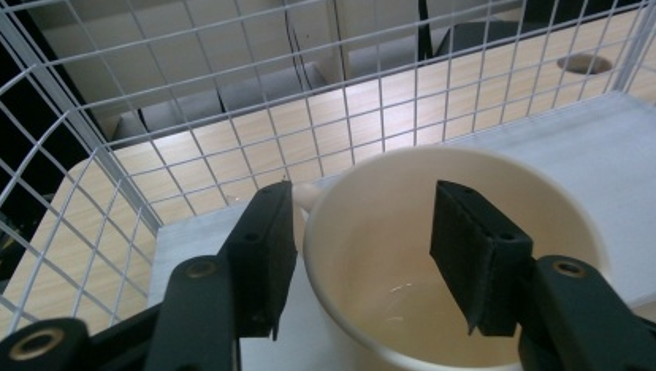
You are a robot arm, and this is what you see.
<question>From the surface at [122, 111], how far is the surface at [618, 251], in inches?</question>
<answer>88.7</answer>
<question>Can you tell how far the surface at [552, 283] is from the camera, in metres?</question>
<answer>0.063</answer>
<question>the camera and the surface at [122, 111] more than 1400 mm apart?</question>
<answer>yes</answer>
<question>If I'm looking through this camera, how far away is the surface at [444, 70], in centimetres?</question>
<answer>40.6</answer>
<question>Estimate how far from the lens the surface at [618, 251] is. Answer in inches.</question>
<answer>7.8</answer>
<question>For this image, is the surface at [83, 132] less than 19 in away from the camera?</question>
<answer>yes</answer>
